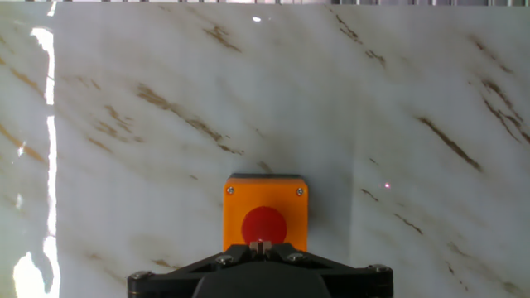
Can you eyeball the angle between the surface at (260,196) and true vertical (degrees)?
~85 deg
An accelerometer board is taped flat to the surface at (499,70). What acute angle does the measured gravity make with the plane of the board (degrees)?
~90 deg
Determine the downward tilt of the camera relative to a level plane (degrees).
~84 deg
